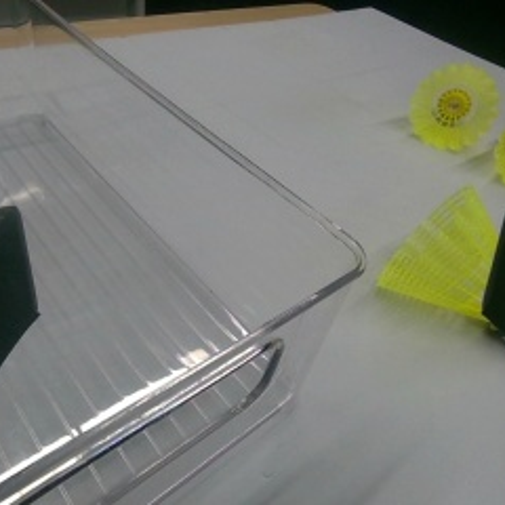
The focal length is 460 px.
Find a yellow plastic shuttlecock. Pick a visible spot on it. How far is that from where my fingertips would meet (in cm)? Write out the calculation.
Where the fingertips would meet: at (258, 233), depth: about 10.8 cm
Yellow plastic shuttlecock: at (436, 268), depth: about 22.9 cm
Ahead = object depth - fingertip depth = 22.9 - 10.8 = 12.1 cm
Right of the fingertips: about 9.5 cm
Down from the fingertips: about 1.2 cm
Straight-line distance = sqrt(ahead^2 + right^2 + down^2) = sqrt(12.1^2 + 9.5^2 + 1.2^2) = 15.4 cm
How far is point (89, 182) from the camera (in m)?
0.266
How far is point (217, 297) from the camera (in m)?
0.217
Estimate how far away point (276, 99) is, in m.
0.392
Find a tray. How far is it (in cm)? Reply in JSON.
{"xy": [196, 268], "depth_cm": 22.9}
